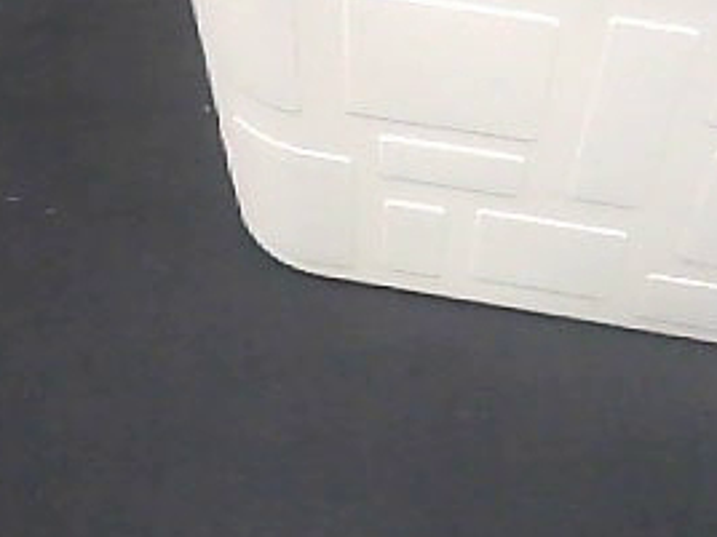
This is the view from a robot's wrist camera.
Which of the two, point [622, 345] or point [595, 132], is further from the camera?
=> Point [622, 345].
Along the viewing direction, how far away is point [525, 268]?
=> ~0.369 m.
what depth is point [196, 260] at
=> ~0.401 m.
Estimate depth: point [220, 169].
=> ~0.422 m.
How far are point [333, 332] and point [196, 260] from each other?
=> ~0.048 m.
